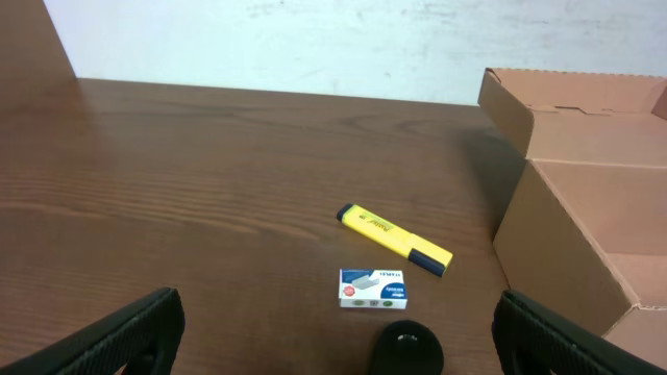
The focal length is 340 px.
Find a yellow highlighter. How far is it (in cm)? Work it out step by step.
Pixel: (413, 248)
Opposite edges: (342, 209), (447, 266)
Span in pixels = √((447 - 342)² + (266 - 209)²) = 119 px
Actual span ≈ 11.3 cm
Depth = focal length · actual span / span in pixels = 340 · 11.3 / 119 = 32.3 cm
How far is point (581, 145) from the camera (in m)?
0.292
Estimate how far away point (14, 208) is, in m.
0.349
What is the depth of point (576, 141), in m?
0.300
